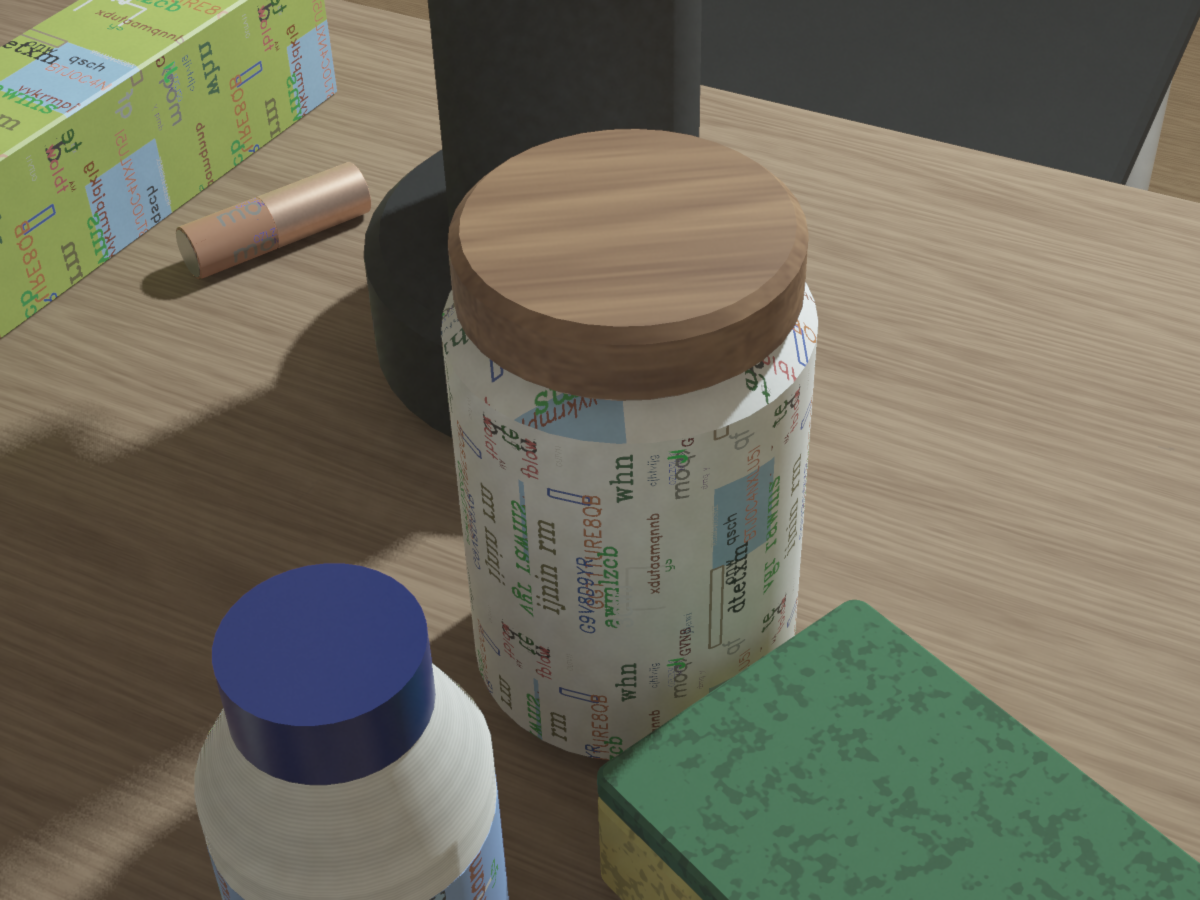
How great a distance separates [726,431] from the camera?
0.942ft

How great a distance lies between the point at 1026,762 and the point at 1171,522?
106 millimetres

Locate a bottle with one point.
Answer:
(344,751)

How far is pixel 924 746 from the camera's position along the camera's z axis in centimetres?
30.8

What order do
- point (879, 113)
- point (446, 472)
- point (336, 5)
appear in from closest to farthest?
point (446, 472) < point (336, 5) < point (879, 113)

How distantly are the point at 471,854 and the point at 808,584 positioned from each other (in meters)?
0.134

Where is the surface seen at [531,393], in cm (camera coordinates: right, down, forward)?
(-1.1, -0.9, 28.8)

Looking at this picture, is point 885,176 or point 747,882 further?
point 885,176

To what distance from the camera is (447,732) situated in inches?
10.23

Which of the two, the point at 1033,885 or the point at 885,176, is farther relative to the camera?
the point at 885,176

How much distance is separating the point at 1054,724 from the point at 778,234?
0.122 metres

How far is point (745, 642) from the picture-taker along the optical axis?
0.326 m

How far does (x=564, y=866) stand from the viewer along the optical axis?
0.329m

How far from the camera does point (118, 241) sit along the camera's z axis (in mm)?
470

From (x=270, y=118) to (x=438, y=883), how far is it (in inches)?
11.74

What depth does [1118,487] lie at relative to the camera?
1.307 ft

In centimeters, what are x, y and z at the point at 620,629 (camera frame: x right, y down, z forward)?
(0.4, 3.1, 31.3)

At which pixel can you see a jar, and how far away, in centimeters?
(628, 426), 28.4 centimeters

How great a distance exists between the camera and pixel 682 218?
0.294 metres
